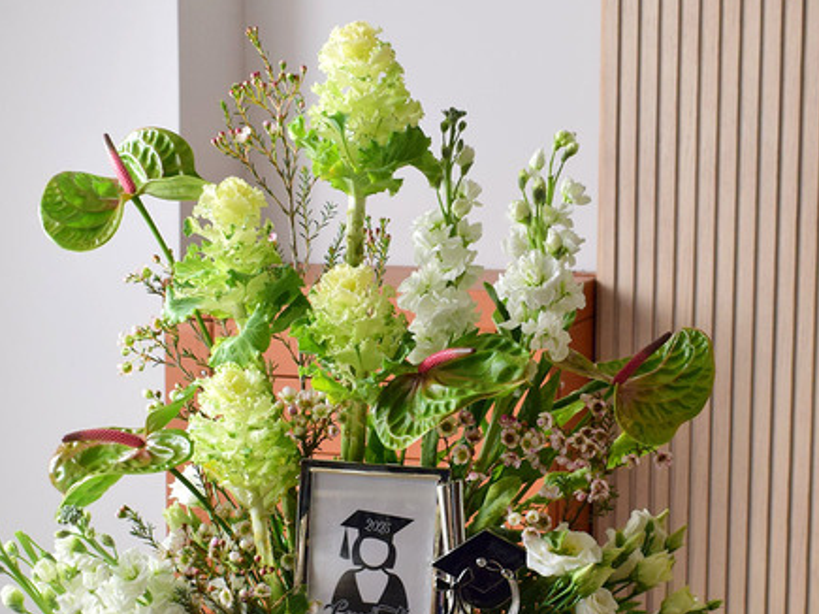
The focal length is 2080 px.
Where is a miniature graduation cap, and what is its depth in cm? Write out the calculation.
Position in the image: (484, 571)
Edge pixels: (454, 549), (518, 597)
Apparent size = sqrt((518 - 454)^2 + (597 - 549)^2) = 80 px
Physical size ≈ 5.9 cm
Depth = focal length * physical size / apparent size = 2080 * 5.9 / 80 = 153.4 cm
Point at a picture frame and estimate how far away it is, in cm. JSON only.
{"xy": [369, 556], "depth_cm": 158.4}
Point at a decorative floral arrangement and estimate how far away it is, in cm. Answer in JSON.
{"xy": [354, 402], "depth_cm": 160.6}
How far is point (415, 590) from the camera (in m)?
1.576
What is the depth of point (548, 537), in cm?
151.6
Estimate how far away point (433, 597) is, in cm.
156.9
